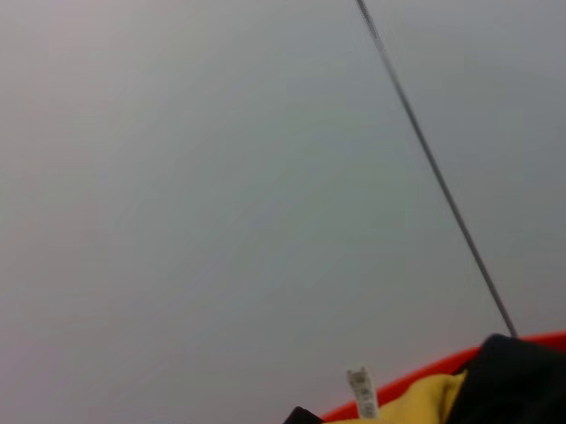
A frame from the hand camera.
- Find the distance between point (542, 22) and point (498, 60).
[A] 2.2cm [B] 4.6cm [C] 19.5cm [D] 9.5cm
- B
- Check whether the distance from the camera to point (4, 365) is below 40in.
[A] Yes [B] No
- A
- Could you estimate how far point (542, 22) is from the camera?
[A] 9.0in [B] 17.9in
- B
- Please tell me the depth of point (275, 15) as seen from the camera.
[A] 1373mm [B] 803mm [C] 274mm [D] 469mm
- D
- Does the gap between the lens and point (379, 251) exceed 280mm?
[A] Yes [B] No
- A
